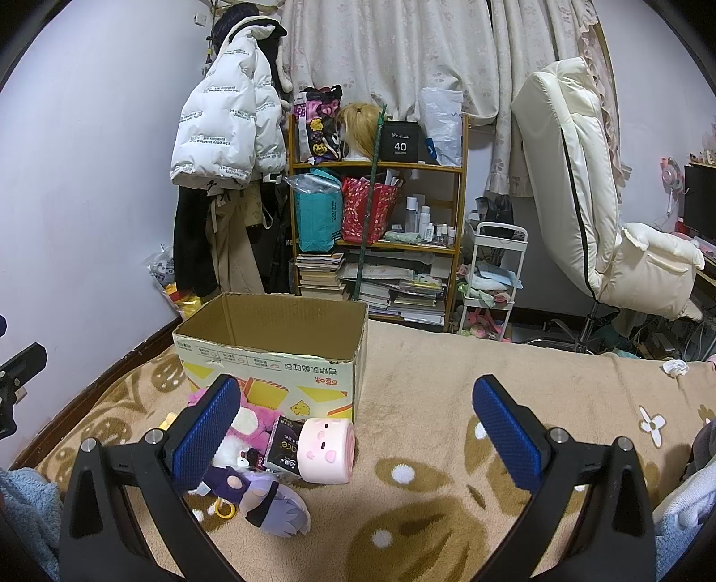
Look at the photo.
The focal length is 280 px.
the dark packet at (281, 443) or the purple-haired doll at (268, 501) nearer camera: the purple-haired doll
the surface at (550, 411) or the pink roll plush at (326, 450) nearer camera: the pink roll plush at (326, 450)
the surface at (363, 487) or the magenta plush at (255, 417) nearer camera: the surface at (363, 487)
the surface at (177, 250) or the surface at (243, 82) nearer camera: the surface at (243, 82)
